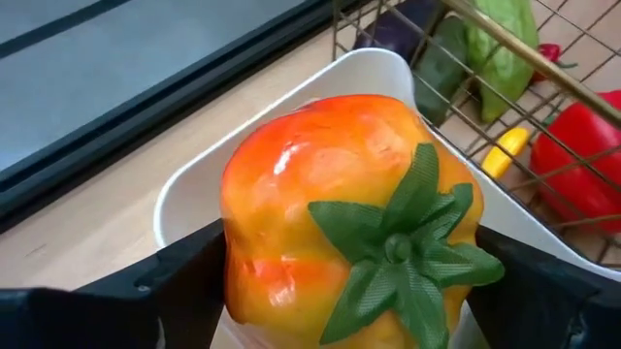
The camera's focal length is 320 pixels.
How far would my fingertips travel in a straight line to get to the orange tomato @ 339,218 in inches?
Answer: 1.9 inches.
